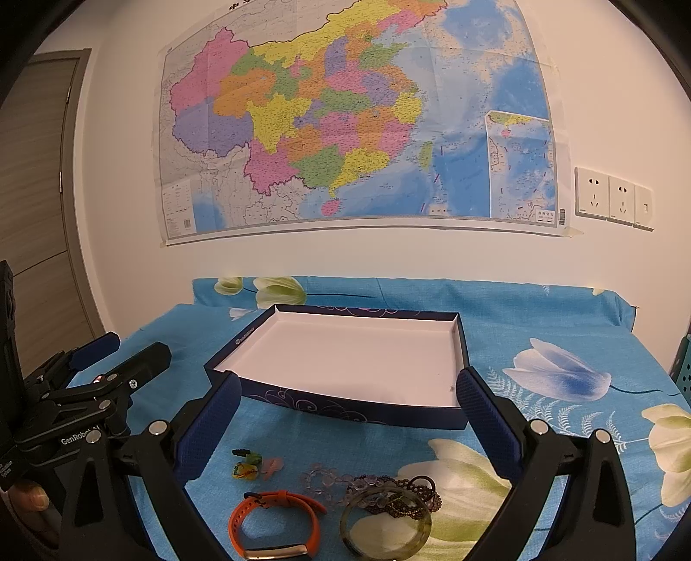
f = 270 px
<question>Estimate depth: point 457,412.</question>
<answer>Looks like 19.9 cm.</answer>
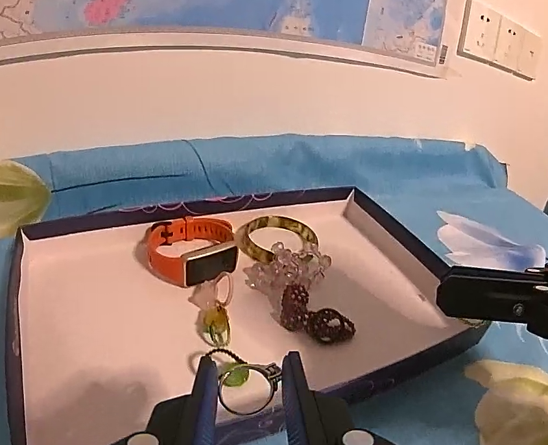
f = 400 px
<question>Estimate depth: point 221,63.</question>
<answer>Looks like 36.3 cm.</answer>
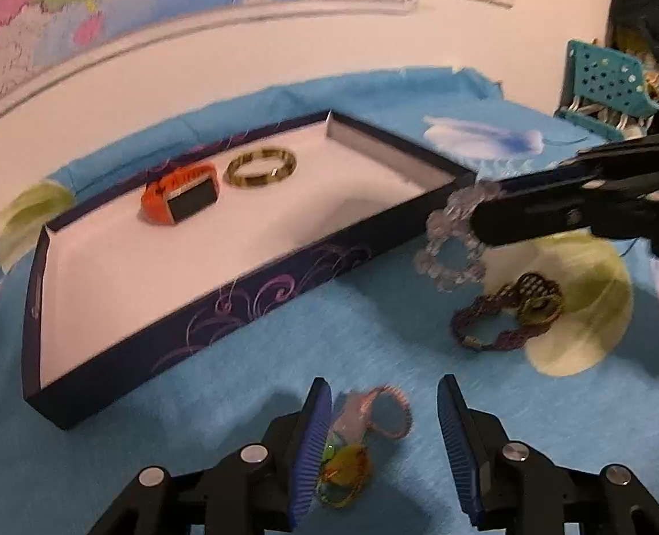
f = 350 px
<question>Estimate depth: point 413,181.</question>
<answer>Looks like 27.2 cm.</answer>
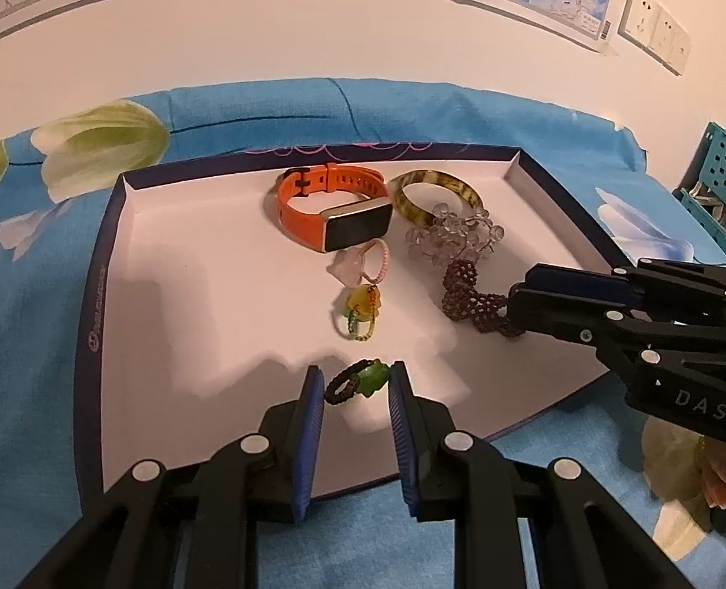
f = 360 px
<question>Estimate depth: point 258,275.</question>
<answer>Looks like 17.4 cm.</answer>
